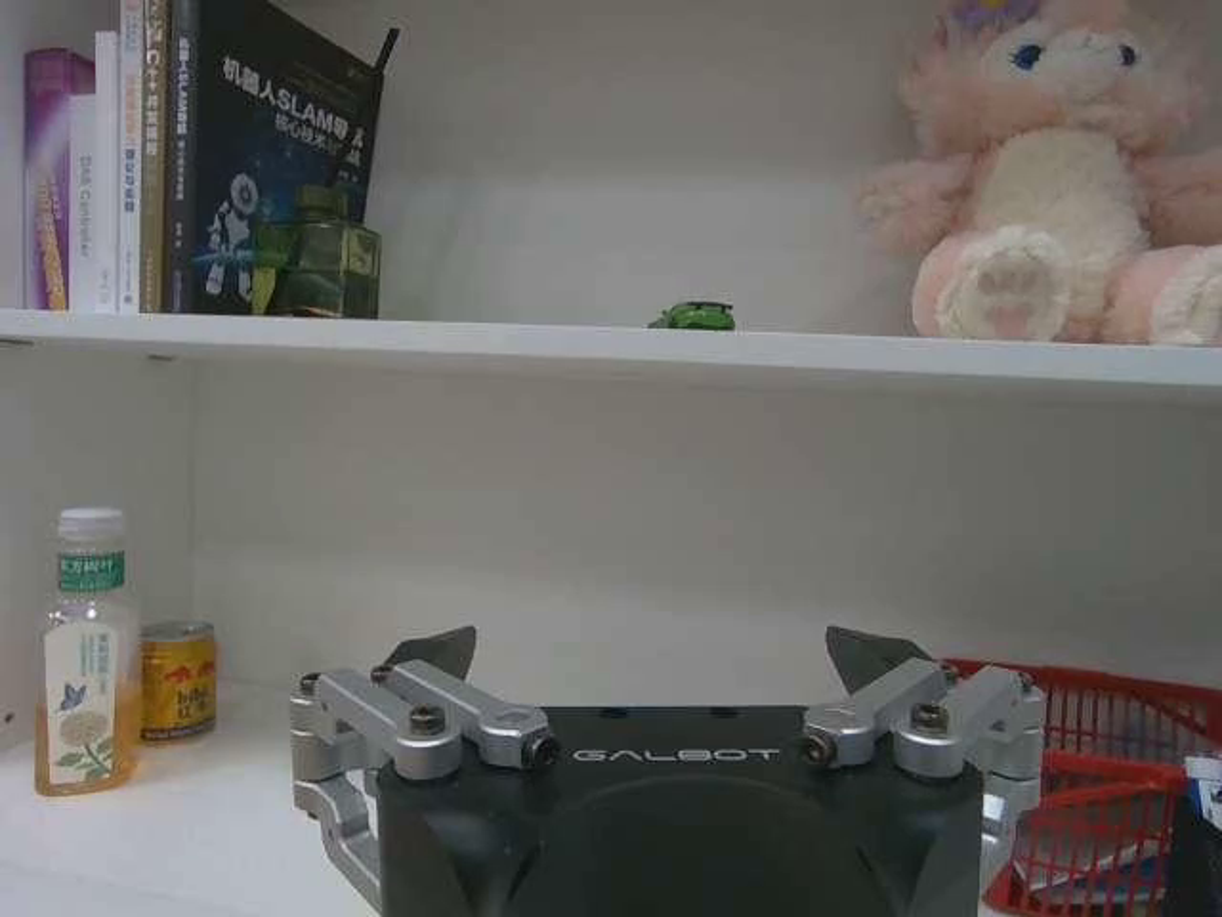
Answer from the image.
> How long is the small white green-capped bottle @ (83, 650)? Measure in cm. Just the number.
20.5
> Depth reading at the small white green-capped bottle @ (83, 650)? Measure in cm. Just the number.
52.8
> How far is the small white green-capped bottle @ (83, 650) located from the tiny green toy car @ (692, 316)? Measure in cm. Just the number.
48.4
